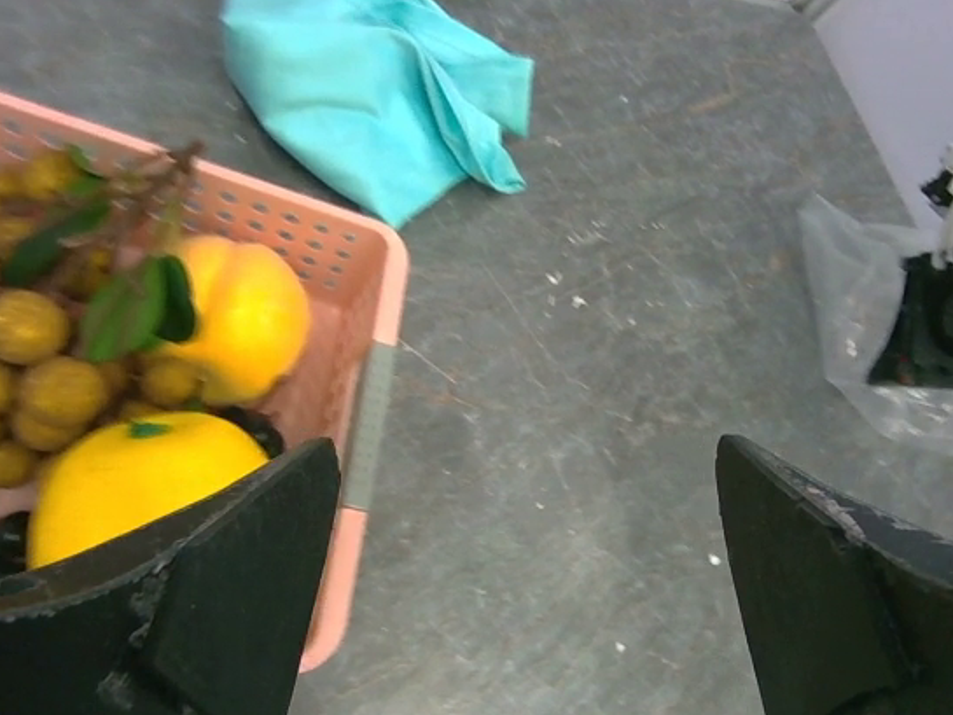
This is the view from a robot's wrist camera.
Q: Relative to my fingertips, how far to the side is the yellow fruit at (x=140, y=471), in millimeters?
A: left by 126
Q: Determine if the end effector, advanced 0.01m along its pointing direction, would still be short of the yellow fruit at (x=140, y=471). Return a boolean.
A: true
